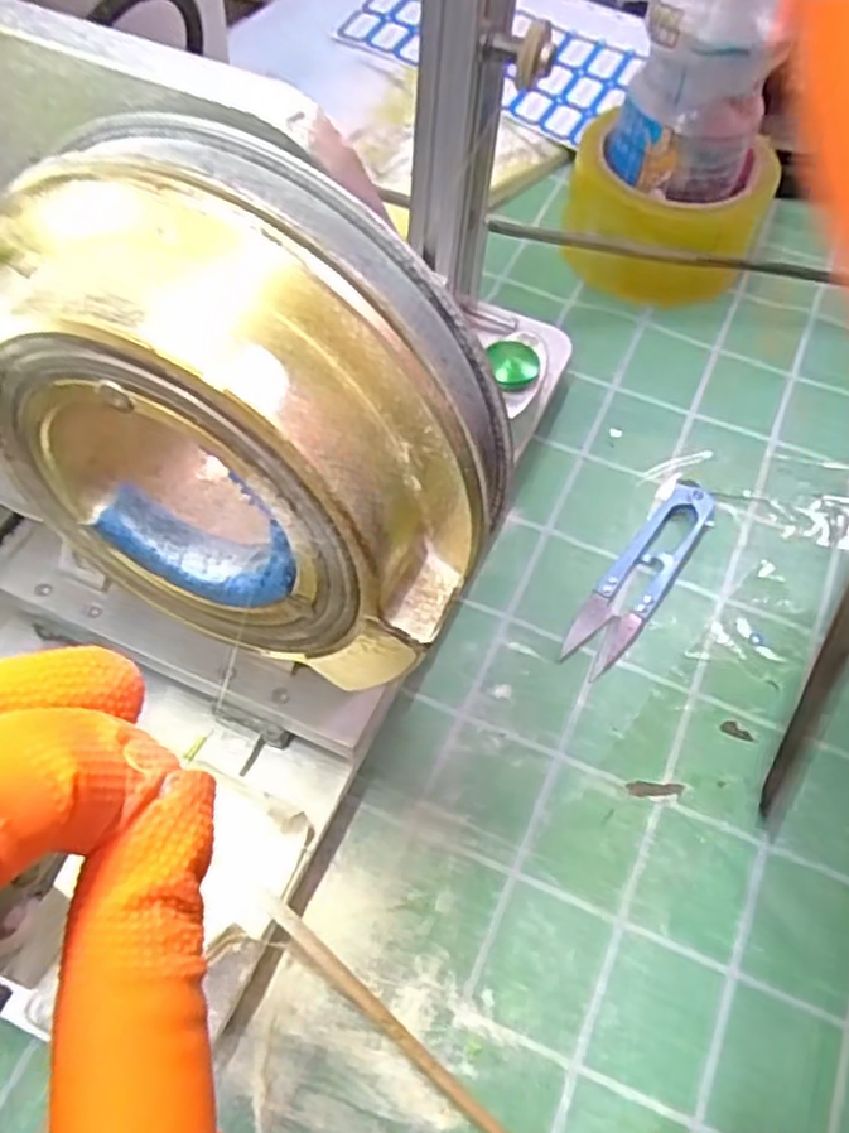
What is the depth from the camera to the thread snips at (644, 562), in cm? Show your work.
Edges: (692, 483), (565, 660)
Real size parallel to the image plane ≈ 9.0 cm
Apparent size = √((692 − 565)² + (660 − 483)²) = 218 px
Focal length ≈ 870 px
Depth = focal length × real size / apparent size = 870 × 9.0 / 218 = 35.9 cm
